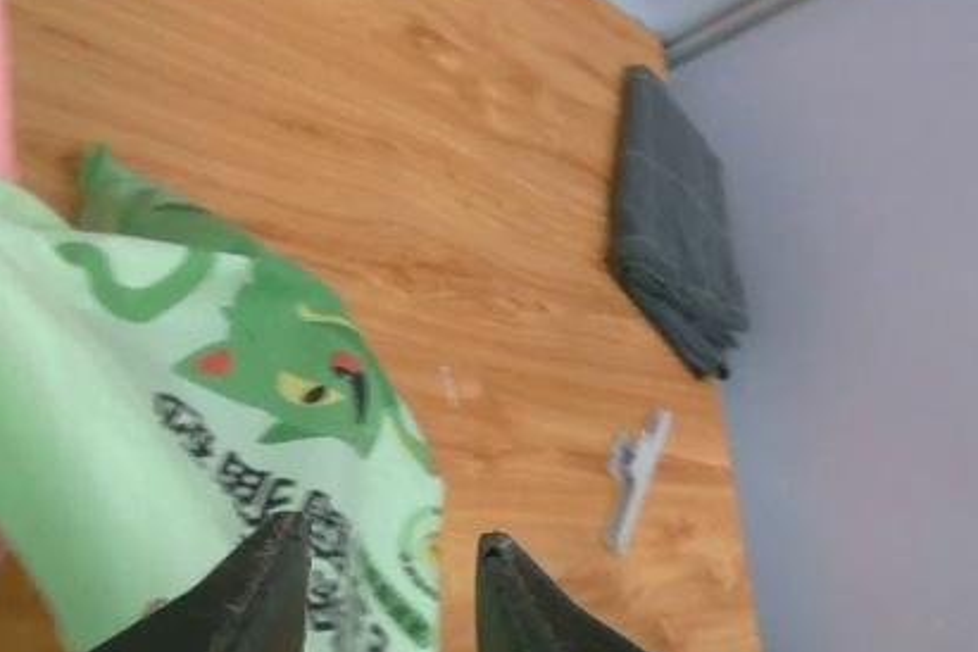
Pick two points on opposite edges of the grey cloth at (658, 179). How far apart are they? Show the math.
Physical span ≈ 28.9 cm
Edge pixels: (637, 67), (695, 373)
Apparent span = √((695 - 637)² + (373 - 67)²) = 311 px
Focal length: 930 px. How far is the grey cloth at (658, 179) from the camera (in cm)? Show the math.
Distance from the camera = focal length × physical span / apparent span = 930 × 28.9 / 311 = 86.4 cm
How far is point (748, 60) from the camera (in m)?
0.935
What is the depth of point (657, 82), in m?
0.869
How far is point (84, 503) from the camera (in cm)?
20.4
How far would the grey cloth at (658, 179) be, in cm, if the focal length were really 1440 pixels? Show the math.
Distance from the camera = focal length × physical span / apparent span = 1440 × 28.9 / 311 = 133.8 cm
